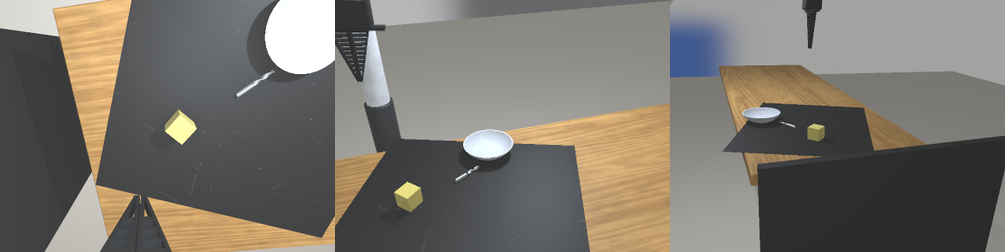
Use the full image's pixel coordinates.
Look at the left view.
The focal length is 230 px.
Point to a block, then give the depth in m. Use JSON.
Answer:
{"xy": [180, 127], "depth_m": 0.380}

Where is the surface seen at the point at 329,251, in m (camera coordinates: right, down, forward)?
(0.983, 0.759, 1.443)

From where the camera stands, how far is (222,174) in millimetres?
452

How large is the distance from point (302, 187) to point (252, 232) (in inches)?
5.52

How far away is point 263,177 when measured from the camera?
17.93 inches

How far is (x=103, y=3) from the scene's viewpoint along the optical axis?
354 millimetres

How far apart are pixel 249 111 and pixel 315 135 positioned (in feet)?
0.430

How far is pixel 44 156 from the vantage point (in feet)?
2.038

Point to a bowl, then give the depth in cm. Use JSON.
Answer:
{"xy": [309, 27], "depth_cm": 36.8}

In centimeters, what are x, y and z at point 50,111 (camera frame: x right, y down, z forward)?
(-35.8, -4.4, 68.1)

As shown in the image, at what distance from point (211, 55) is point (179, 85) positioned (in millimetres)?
73

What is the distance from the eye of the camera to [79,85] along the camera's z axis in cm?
39.3

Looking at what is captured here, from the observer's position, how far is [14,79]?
53.1 cm

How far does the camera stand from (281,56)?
0.375 m

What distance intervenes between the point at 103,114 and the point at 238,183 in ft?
0.966

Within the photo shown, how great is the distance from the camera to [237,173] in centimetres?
45.2
